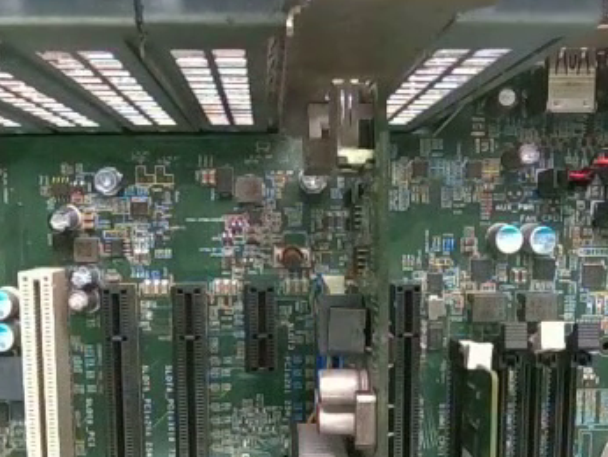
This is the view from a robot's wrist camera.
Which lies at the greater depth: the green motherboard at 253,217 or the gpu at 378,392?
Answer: The green motherboard is more distant.
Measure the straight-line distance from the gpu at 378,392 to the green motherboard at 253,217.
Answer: It comes to 93 mm.
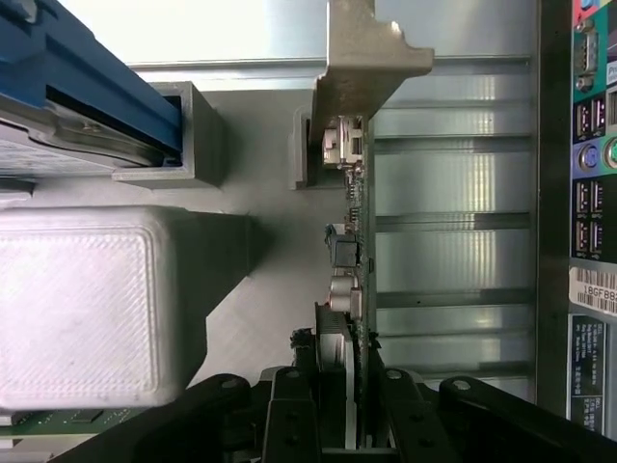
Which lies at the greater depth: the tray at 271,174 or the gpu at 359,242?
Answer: The tray is more distant.
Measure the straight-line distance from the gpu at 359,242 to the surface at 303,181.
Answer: It comes to 44 mm.
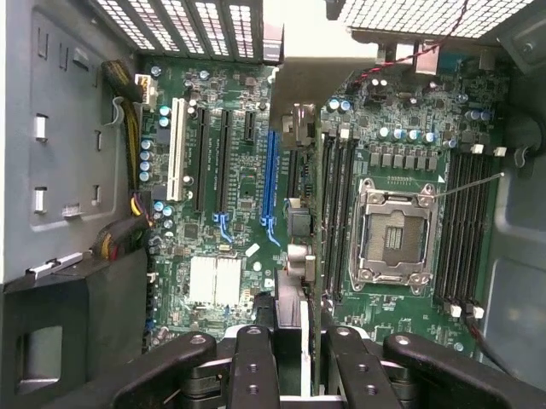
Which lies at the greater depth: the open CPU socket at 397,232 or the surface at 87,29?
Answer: The open CPU socket at 397,232 is more distant.
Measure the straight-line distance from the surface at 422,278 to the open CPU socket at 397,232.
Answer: It comes to 49 mm.
